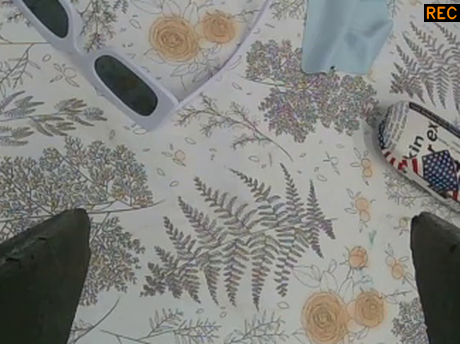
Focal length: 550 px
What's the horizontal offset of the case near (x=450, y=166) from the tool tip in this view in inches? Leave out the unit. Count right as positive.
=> 6.4
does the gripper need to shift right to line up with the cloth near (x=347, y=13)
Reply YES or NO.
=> YES
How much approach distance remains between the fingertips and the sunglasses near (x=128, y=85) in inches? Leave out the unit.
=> 7.4
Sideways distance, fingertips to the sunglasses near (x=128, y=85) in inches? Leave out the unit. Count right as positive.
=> -3.3
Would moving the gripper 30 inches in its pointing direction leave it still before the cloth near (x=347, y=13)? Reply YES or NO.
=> NO
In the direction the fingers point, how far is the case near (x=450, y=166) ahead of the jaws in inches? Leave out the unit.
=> 7.9
